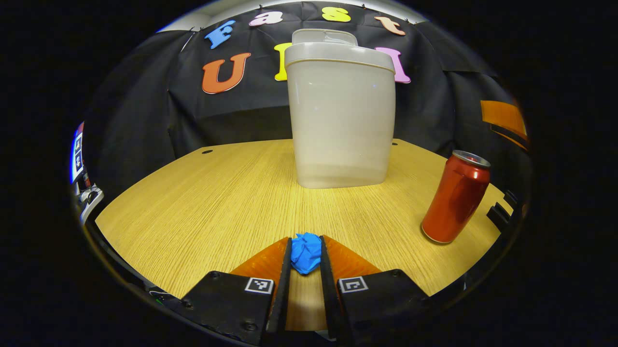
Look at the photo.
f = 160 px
### What distance separates point (271, 146) from the camera? (Unit: mm) No need to be exact. Reply in plain English.
Depth: 551 mm.

### What distance separates point (403, 176) from the camera? (Unit: mm) No need to be exact. Reply in plain English.
Depth: 283 mm.

### What distance separates the garbage bin at pixel (342, 115) from the camera? (Unit: mm) No need to be exact. Reply in plain English.
Depth: 200 mm.

### What distance separates point (215, 270) from the camera? (Unit: mm) No need to be exact. Reply in plain English.
Depth: 108 mm.

### What distance separates point (434, 217) from the camera? (Unit: mm) No need to be exact. Reply in plain English.
Depth: 123 mm.

### What distance separates point (380, 227) from the camera? (Unit: mm) No need to be exact. Reply in plain English.
Depth: 167 mm.

### What is the true 3D distance from point (380, 227) to the garbage bin at pixel (342, 115)? (Unit: mm) No need to be exact. Reply in plain English.
178 mm or so.

### is the camera less than 400 mm away from point (437, 149)
Write 1 for yes and 0 for no.
0

